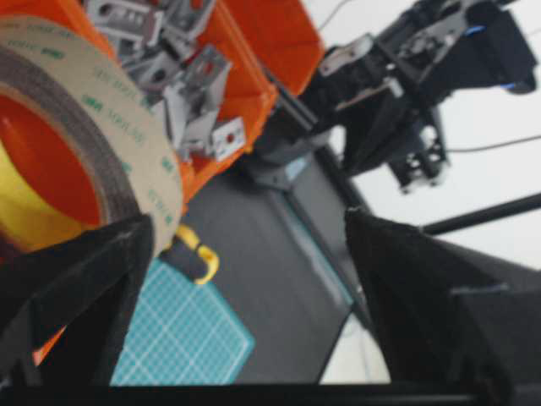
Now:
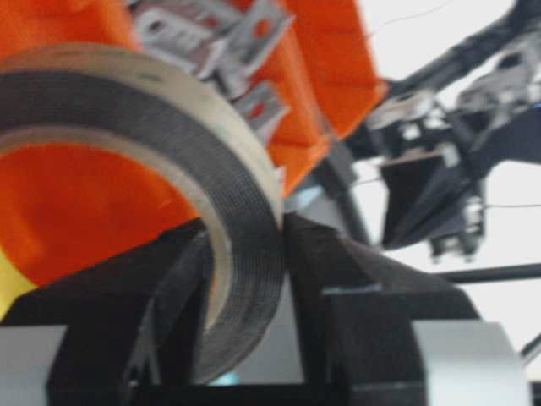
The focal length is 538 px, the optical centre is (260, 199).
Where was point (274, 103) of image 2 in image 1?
[219, 61]
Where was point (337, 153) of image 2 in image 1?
[290, 102]
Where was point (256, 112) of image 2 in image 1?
[208, 70]
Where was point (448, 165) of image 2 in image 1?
[394, 96]
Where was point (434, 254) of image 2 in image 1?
[404, 184]
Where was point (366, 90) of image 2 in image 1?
[309, 44]
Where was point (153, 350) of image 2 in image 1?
on the gripper
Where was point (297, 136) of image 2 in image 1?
[247, 87]
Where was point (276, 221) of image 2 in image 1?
moved
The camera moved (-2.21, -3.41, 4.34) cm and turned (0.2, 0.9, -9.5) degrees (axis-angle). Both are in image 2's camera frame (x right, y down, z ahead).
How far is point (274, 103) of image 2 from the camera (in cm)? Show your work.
Match in image 1: (219, 61)
Lens distortion: small
Without the rotation = (219, 61) rotated by (-0.2, -0.9, 9.5) degrees = (234, 57)
Parallax in y = 57 - 103 = -46 px
Pixels from centre = 57 - 199 = -142 px
Depth = (focal length * move down - pixels from centre * move ahead) / parallax = (538 * (-3.41) - (-142) * 4.34) / (-46) = (-1834.58 - (-616.28)) / (-46) = -1218.3 / (-46) = 26.5 cm
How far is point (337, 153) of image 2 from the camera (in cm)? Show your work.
Match in image 1: (290, 102)
Lens distortion: small
Without the rotation = (290, 102) rotated by (-0.2, -0.9, 9.5) degrees = (297, 110)
Parallax in y = 110 - 153 = -43 px
Pixels from centre = 110 - 199 = -89 px
Depth = (focal length * move down - pixels from centre * move ahead) / parallax = (538 * (-3.41) - (-89) * 4.34) / (-43) = (-1834.58 - (-386.26)) / (-43) = -1448.32 / (-43) = 33.7 cm
